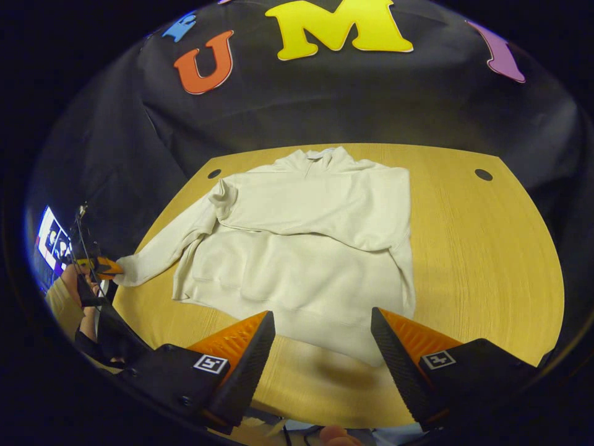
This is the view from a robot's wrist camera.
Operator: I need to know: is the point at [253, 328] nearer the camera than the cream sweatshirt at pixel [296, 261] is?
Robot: yes
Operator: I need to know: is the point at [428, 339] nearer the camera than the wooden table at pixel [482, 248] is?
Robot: yes
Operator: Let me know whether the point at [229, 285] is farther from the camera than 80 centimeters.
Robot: no
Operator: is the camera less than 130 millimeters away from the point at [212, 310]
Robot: no
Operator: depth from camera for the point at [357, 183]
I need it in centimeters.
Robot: 40.9 centimeters
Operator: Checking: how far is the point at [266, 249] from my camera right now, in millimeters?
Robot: 335 millimeters
